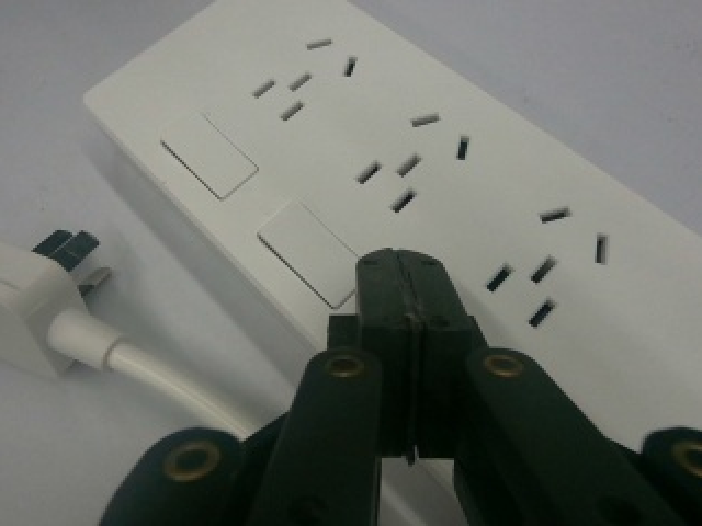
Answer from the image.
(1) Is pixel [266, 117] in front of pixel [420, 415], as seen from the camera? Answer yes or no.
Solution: No
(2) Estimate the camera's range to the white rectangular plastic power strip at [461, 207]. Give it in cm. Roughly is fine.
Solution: ~12 cm
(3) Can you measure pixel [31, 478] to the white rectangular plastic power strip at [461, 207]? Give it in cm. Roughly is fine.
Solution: ~14 cm
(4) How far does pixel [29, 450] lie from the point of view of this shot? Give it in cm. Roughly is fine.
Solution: ~13 cm
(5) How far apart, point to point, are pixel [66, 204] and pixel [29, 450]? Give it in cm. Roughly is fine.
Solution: ~8 cm
